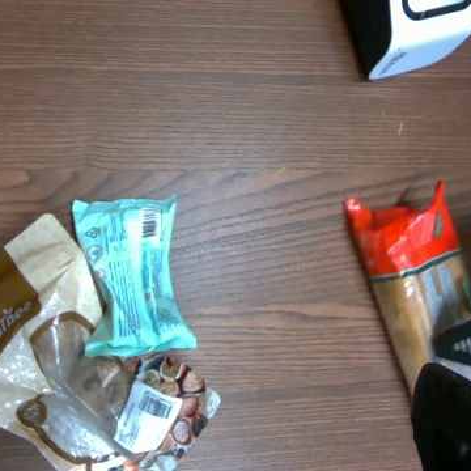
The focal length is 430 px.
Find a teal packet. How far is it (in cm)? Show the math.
Position in the image: (123, 228)
Endpoints: (126, 199), (142, 353)
Apparent span = √((142 - 126)² + (353 - 199)²) = 155 px
Real span ≈ 12.2 cm
Depth = focal length × real span / apparent span = 430 × 12.2 / 155 = 33.8 cm
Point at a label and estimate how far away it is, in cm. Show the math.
Position in the image: (149, 414)
Endpoints: (123, 411), (167, 430)
Apparent span = √((167 - 123)² + (430 - 411)²) = 48 px
Real span ≈ 3.5 cm
Depth = focal length × real span / apparent span = 430 × 3.5 / 48 = 31.4 cm
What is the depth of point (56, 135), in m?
0.357
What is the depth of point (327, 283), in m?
0.385
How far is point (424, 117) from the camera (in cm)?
41.4
